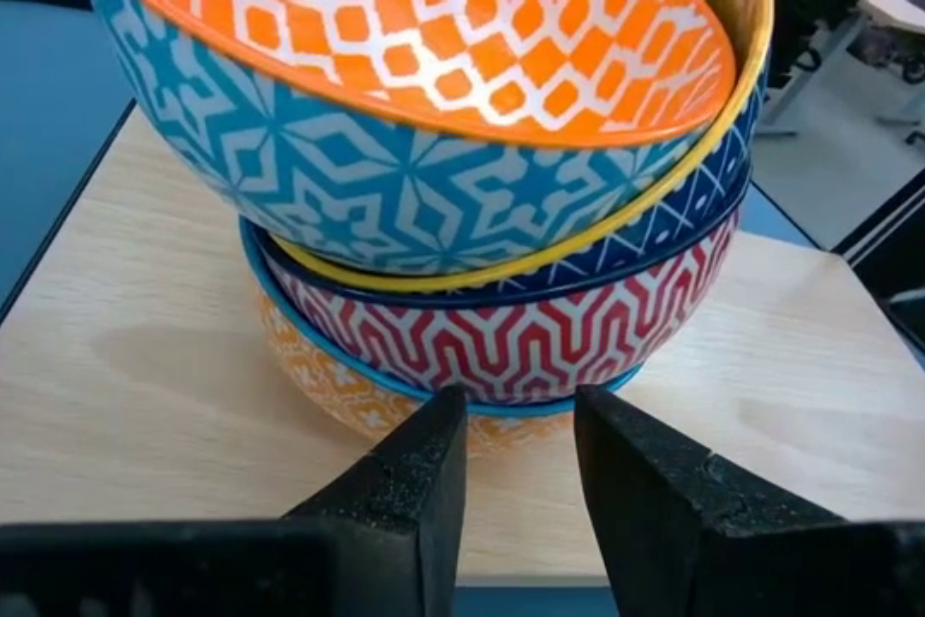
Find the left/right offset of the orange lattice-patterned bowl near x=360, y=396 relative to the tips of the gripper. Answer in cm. left by 3.6 cm
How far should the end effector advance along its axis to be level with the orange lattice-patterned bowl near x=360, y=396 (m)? 0.019 m
